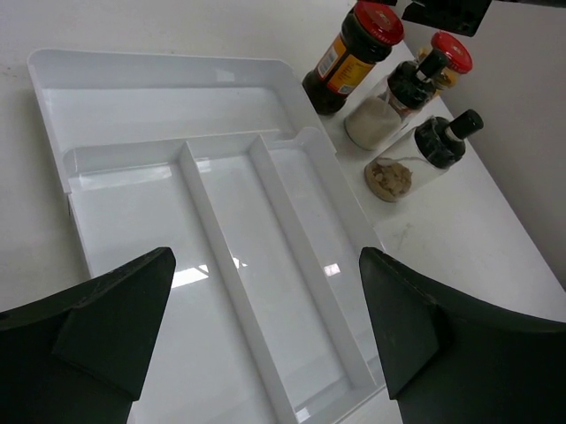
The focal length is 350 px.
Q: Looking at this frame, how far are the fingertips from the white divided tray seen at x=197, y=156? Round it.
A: about 9 inches
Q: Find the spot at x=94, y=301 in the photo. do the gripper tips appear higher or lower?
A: higher
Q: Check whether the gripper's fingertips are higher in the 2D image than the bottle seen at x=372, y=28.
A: no
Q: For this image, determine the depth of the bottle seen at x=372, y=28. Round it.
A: about 14 inches
